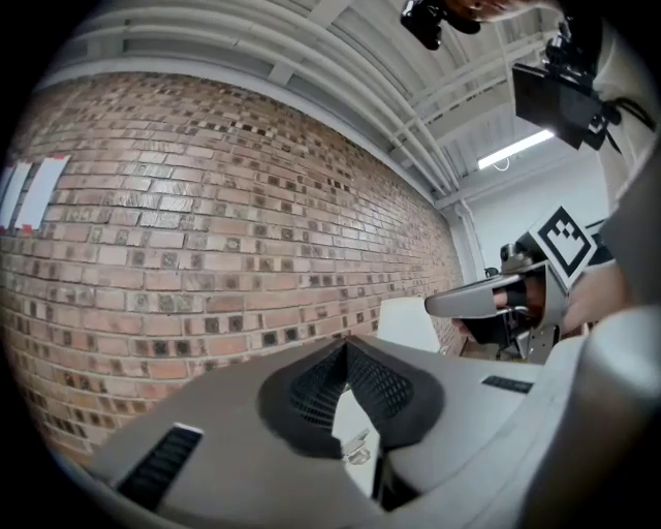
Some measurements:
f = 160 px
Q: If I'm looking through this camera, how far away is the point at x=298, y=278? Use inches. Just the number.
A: 21.3
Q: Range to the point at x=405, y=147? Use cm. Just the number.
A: 135.9
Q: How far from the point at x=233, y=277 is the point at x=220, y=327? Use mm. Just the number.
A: 147
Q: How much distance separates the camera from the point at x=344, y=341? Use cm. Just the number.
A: 10.3
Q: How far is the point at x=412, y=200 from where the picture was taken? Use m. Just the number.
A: 1.521
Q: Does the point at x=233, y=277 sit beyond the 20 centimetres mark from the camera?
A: yep
